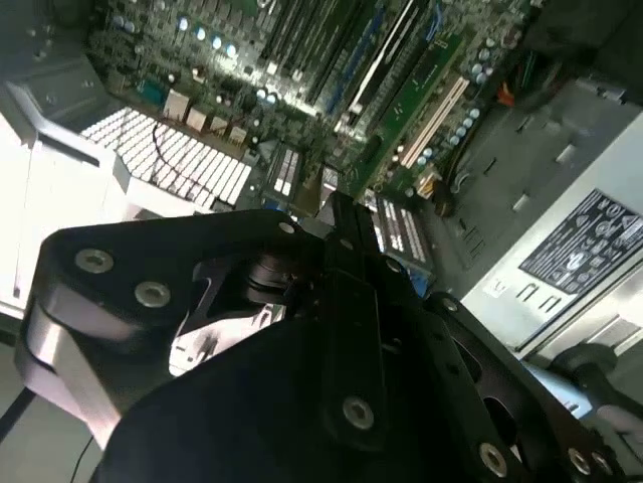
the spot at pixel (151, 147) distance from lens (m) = 0.29
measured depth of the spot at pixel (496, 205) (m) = 0.28
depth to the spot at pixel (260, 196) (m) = 0.28
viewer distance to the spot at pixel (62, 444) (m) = 1.61
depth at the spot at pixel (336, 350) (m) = 0.08
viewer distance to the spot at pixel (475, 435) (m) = 0.07
